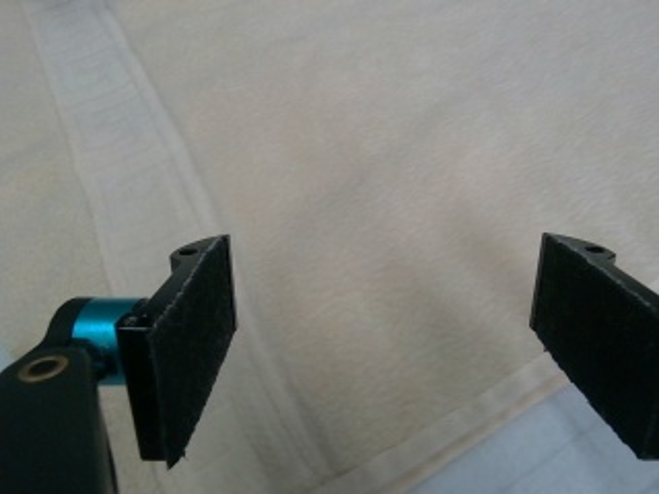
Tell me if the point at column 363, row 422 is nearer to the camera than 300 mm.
yes
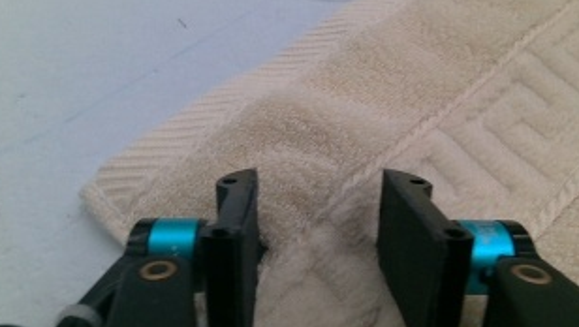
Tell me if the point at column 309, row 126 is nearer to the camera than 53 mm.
no
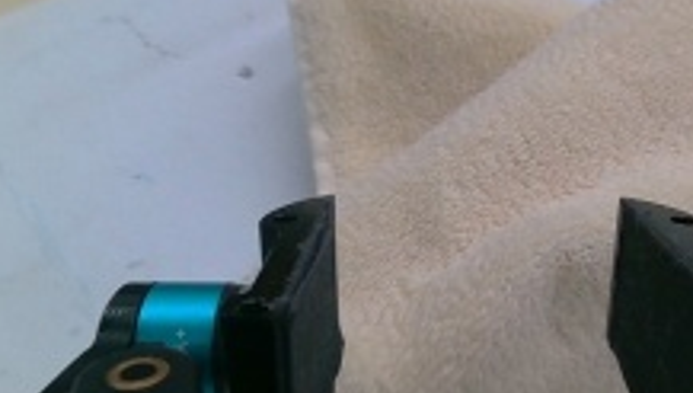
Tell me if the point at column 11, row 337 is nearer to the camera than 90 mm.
no
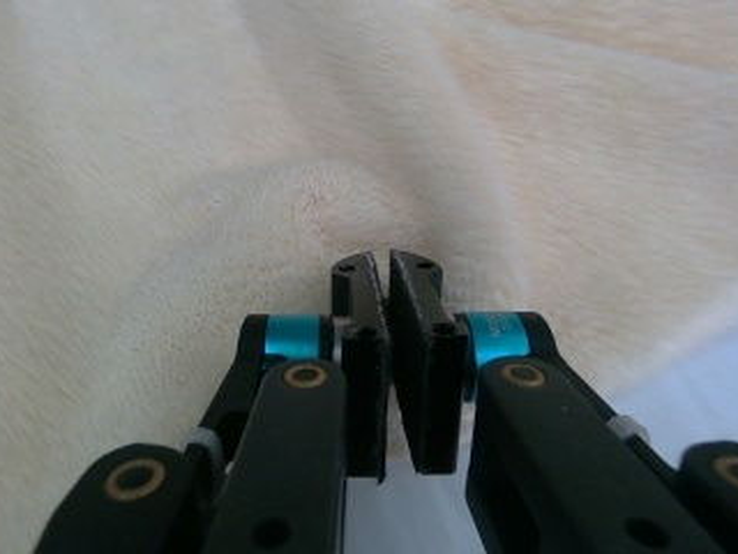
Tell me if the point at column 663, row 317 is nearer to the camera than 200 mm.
yes
